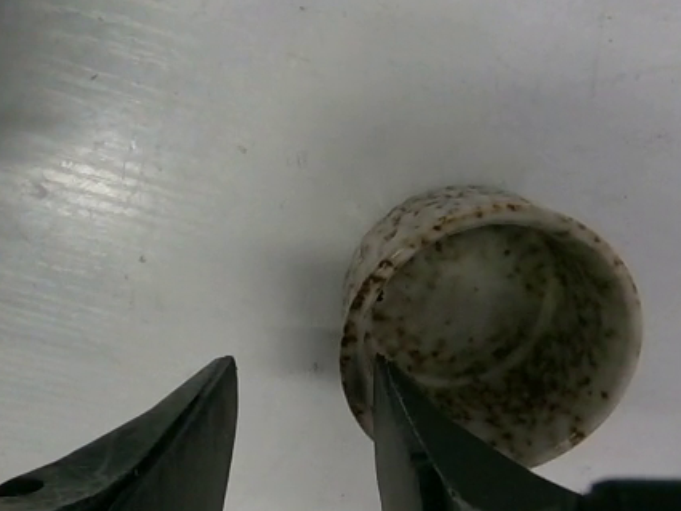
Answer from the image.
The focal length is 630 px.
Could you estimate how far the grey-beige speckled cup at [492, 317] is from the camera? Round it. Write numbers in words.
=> Eighteen centimetres
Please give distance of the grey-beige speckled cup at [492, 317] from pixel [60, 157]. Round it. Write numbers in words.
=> Thirteen centimetres
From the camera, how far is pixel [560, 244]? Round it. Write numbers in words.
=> Sixteen centimetres
